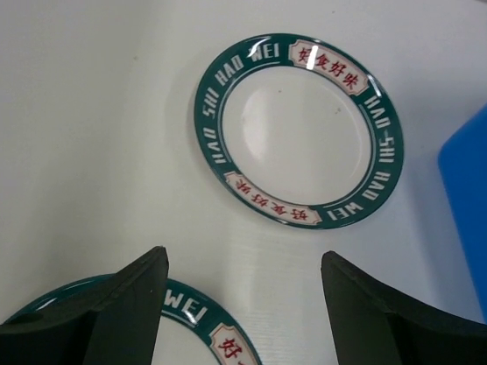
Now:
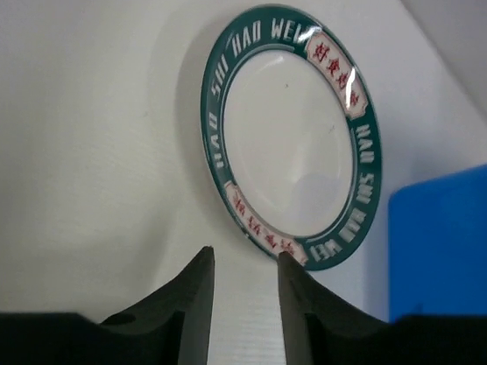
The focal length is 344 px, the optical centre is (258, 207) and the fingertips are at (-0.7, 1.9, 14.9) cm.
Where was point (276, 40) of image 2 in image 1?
[259, 62]
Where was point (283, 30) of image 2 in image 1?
[262, 53]
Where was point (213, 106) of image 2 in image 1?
[208, 123]
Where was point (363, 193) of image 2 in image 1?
[384, 155]
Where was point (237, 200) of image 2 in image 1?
[241, 184]
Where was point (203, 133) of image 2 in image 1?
[199, 143]
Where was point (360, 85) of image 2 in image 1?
[355, 66]
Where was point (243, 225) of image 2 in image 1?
[246, 200]
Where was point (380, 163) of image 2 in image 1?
[399, 124]
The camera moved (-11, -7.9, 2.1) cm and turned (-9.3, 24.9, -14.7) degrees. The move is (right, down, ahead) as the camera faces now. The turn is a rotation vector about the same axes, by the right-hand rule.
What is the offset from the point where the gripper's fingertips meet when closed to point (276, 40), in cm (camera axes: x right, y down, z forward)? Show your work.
Match in image 1: (259, 62)
Lens distortion: small
Without the rotation = (259, 62) rotated by (9.3, -24.9, 14.7) degrees = (148, -39)
Parallax in x = 148 − 276 = -128 px
Pixels from centre = 148 − 258 = -110 px
Depth = (focal length × move right − pixels from centre × move ahead) / parallax = (344 × (-11) − (-110) × 2.1) / (-128) = (-3784 − (-231)) / (-128) = -3553 / (-128) = 27.8 cm
Right of the camera ≈ 1.5 cm
Down from the camera ≈ -13.6 cm
Offset = (right, down, depth) − fingertips = (1.5, -13.6, 27.8) − (-0.7, 1.9, 14.9) = (2.2, -15.5, 12.9) cm
Between the fingers? no
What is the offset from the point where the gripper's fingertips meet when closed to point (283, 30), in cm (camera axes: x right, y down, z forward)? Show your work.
Match in image 1: (262, 53)
Lens distortion: small
Without the rotation = (262, 53) rotated by (9.3, -24.9, 14.7) degrees = (154, -48)
Parallax in x = 154 − 283 = -129 px
Pixels from centre = 154 − 258 = -104 px
Depth = (focal length × move right − pixels from centre × move ahead) / parallax = (344 × (-11) − (-104) × 2.1) / (-129) = (-3784 − (-218.4)) / (-129) = -3565.6 / (-129) = 27.6 cm
Right of the camera ≈ 2.0 cm
Down from the camera ≈ -14.4 cm
Offset = (right, down, depth) − fingertips = (2.0, -14.4, 27.6) − (-0.7, 1.9, 14.9) = (2.7, -16.3, 12.7) cm
Between the fingers? no
